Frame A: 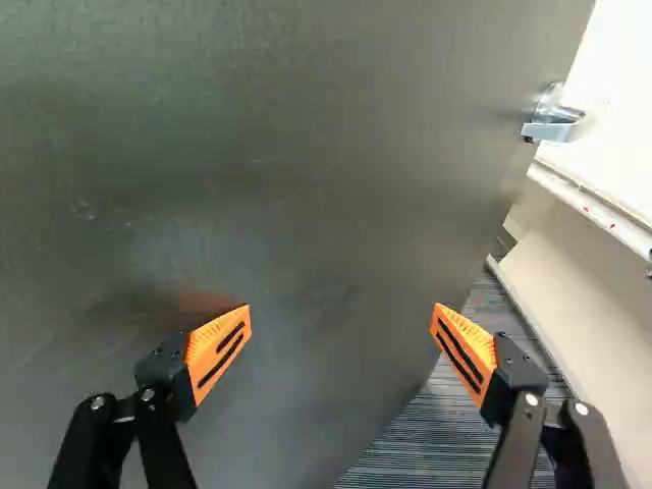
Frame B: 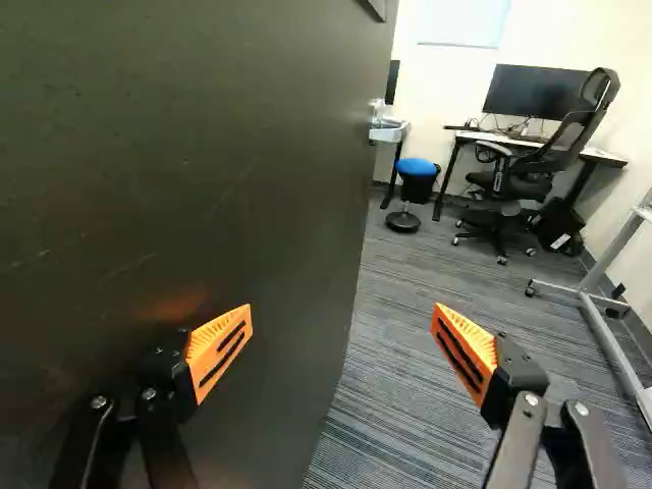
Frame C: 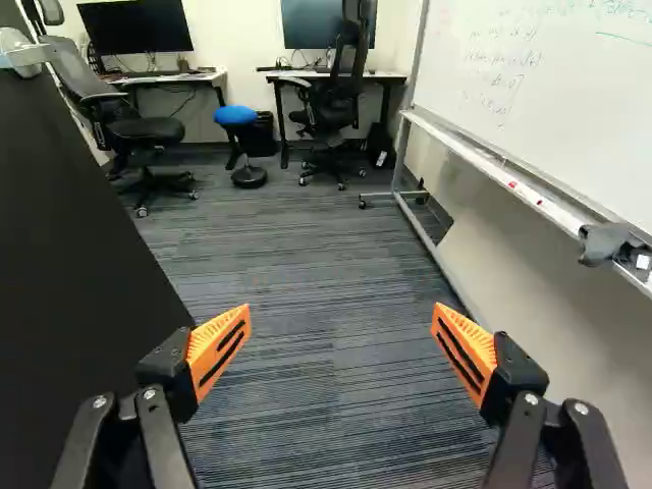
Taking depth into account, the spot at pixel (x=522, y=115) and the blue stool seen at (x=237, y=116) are 174.8 cm apart.
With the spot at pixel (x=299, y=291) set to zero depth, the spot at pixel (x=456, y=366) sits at -113.2 cm.
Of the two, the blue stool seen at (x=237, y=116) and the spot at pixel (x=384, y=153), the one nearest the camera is the blue stool seen at (x=237, y=116).
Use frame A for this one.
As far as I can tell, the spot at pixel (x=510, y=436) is 8.7 cm from the camera.
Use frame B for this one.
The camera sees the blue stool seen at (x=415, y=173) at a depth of 183.1 cm.
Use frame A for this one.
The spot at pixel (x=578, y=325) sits 97.0 cm from the camera.
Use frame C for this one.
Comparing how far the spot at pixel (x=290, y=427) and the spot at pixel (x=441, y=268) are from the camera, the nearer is the spot at pixel (x=290, y=427).
